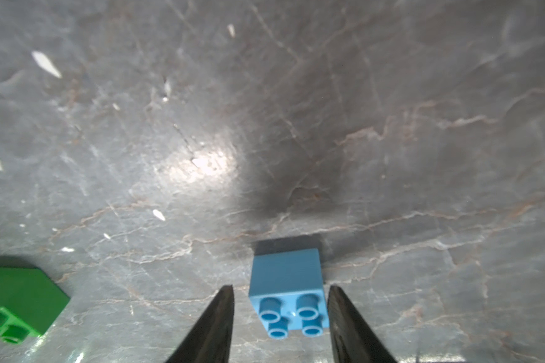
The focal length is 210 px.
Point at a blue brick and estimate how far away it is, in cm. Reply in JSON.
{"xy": [285, 289], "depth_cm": 9.0}
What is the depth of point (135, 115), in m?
0.069
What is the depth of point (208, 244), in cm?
10.2
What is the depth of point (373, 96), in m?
0.064
